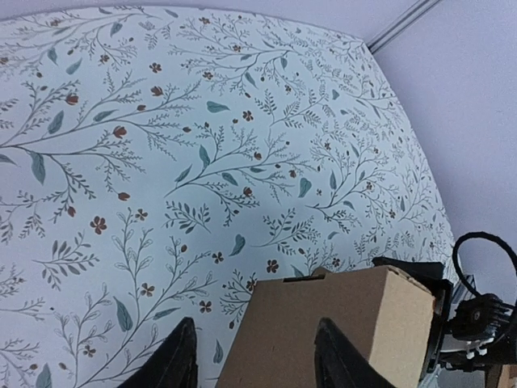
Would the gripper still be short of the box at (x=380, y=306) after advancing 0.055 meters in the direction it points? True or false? False
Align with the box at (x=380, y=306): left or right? right
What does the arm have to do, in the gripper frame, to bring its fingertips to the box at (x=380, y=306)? Right 0.071 meters, then down 0.032 meters, then forward 0.036 meters
